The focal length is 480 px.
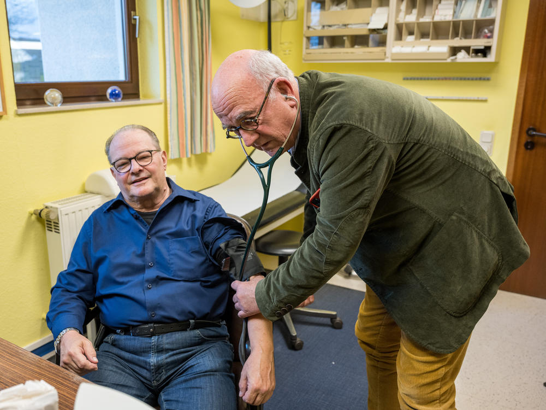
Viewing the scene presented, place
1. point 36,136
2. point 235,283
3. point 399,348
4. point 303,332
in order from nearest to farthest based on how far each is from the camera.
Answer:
point 235,283
point 399,348
point 36,136
point 303,332

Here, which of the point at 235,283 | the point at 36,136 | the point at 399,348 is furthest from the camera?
the point at 36,136

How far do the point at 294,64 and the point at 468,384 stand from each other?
2.48 m

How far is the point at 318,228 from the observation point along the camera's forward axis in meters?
1.09

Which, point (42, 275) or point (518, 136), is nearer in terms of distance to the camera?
point (42, 275)

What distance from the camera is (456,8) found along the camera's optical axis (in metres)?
2.82

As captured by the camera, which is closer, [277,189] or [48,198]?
[48,198]

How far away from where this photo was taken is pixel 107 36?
2652mm

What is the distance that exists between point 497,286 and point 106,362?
3.72ft

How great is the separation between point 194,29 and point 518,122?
202 centimetres

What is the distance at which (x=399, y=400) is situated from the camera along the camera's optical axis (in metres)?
1.40

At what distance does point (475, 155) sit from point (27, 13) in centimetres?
206

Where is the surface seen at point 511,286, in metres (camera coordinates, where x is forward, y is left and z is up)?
(3.20, -1.58, -0.53)

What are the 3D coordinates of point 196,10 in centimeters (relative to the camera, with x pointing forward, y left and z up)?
(283, 45, 114)

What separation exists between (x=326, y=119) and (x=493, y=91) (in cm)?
239

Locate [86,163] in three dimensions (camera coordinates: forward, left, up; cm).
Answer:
(238, 92, 21)

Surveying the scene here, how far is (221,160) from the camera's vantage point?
3.39m

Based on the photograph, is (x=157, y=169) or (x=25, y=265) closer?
(x=157, y=169)

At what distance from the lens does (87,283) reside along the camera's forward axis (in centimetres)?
161

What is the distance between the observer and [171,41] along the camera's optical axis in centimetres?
271

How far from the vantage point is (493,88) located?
118 inches

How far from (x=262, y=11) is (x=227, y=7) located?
1.29 ft

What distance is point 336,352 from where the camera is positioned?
97.2 inches
